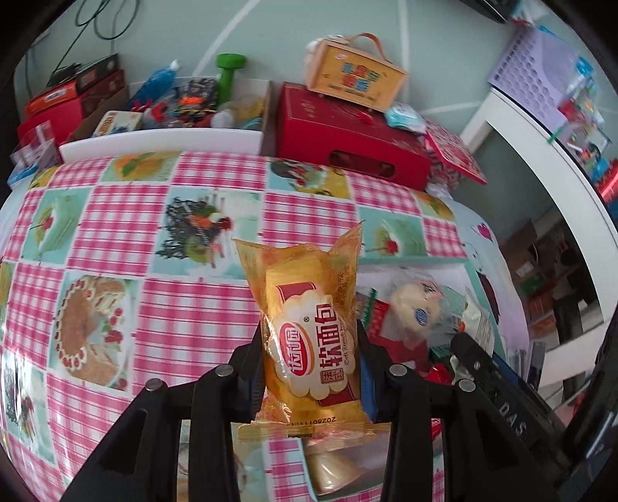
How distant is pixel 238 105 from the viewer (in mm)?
365

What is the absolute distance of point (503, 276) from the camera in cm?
36.3

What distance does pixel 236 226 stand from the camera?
0.845 ft

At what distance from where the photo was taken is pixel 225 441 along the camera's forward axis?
4.7 cm

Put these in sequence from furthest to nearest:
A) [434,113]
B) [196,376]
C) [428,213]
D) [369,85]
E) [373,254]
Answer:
[434,113]
[369,85]
[428,213]
[373,254]
[196,376]

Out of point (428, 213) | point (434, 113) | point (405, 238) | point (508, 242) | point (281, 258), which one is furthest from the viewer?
point (508, 242)

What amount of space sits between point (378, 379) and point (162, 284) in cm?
21.6

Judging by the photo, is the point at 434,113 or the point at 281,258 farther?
the point at 434,113

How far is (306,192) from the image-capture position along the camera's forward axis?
302 millimetres

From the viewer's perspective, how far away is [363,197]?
32.7cm

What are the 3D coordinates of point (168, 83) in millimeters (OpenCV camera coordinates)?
(-328, -427, 360)

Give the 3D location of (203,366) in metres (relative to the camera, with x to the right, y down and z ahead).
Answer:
(-0.092, 0.089, 0.182)

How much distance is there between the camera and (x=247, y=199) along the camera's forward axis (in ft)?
0.900

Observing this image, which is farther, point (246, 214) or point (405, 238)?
point (405, 238)

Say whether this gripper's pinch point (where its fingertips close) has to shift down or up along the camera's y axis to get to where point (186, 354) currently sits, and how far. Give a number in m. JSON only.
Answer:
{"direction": "down", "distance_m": 0.045}

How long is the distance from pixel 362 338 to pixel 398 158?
1.446 feet

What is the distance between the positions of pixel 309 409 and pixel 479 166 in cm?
102.6

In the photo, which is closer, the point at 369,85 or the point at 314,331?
the point at 314,331

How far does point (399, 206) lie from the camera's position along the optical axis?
0.342 m

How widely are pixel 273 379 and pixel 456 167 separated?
560mm

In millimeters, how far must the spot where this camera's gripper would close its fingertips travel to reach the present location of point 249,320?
104

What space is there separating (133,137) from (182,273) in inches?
10.10

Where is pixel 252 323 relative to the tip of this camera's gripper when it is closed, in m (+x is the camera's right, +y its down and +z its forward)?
(-0.052, 0.020, 0.085)

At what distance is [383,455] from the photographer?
173 mm

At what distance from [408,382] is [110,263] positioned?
283 millimetres

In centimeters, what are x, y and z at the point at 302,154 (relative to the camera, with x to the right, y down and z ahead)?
(-1.0, -19.8, 39.0)

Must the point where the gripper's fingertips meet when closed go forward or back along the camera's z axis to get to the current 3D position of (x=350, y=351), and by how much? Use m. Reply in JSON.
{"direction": "back", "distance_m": 0.041}
